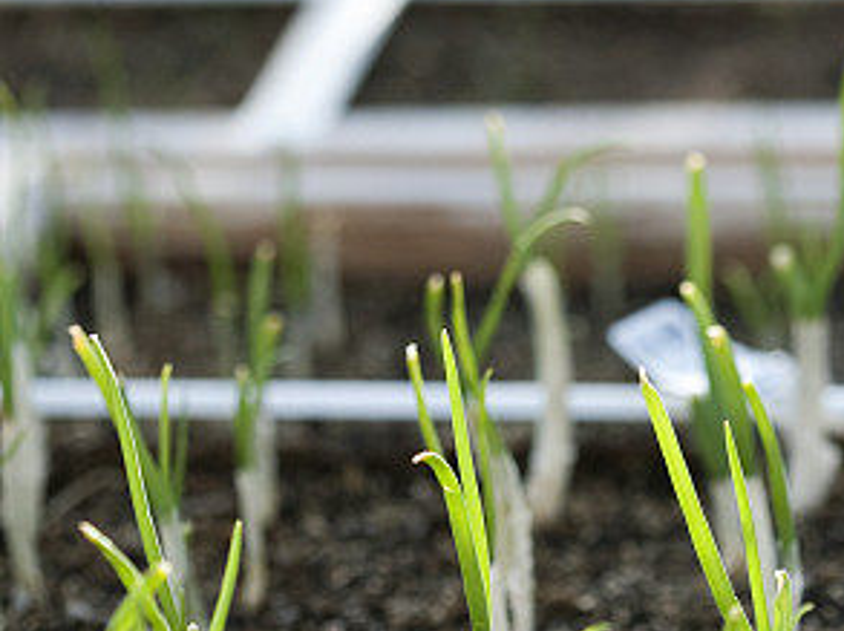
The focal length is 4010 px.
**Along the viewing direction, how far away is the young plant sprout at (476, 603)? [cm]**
120.1 cm

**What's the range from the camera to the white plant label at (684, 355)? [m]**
1.315 m

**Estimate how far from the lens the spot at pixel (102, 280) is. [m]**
1.699 m

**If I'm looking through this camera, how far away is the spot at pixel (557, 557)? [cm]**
146.9 cm

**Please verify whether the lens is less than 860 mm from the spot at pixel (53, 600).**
no

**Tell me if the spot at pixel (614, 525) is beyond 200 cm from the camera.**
no

